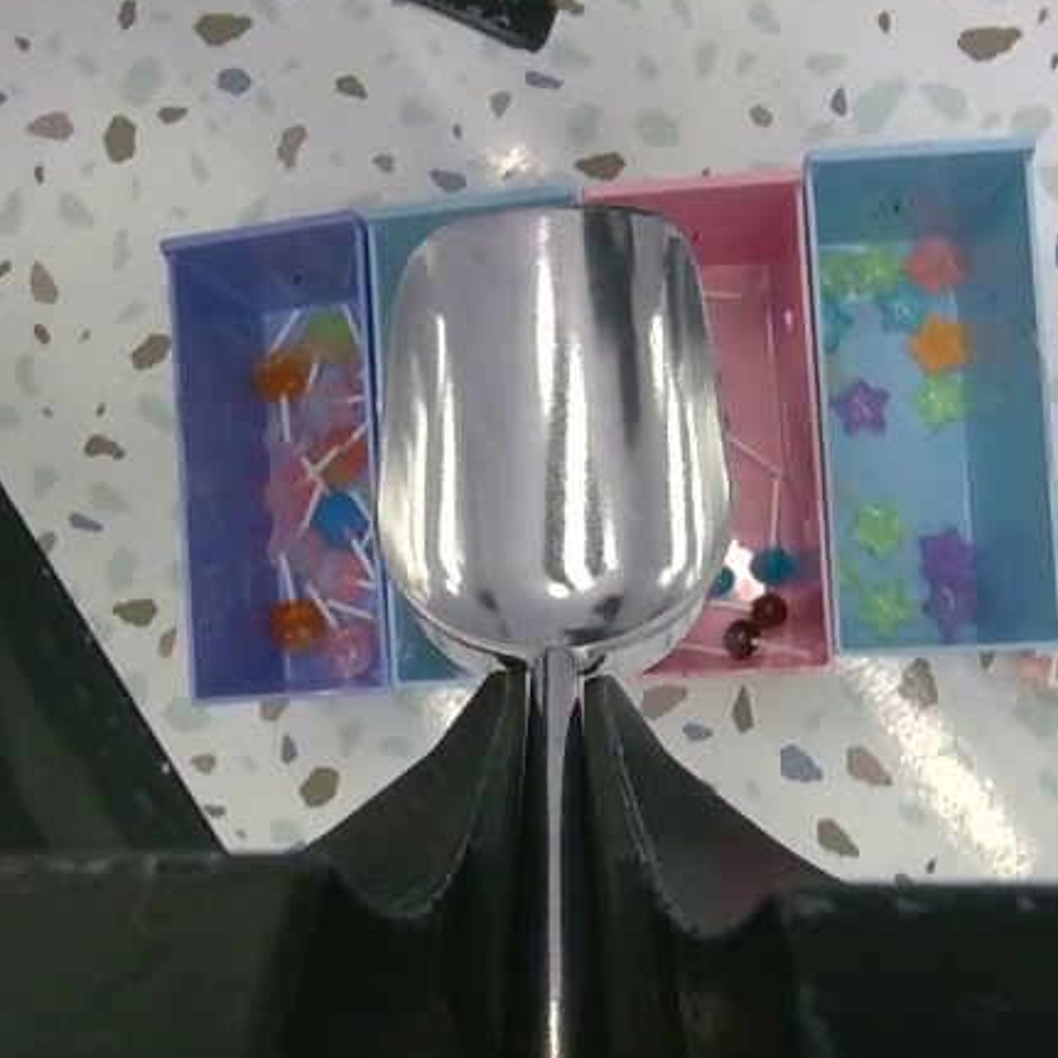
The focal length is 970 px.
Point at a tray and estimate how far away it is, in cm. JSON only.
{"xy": [921, 155], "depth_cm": 31.2}
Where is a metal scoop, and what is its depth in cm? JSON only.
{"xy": [546, 438], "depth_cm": 13.2}
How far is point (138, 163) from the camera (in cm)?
42.5
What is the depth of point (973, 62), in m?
0.388
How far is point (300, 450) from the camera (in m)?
0.401
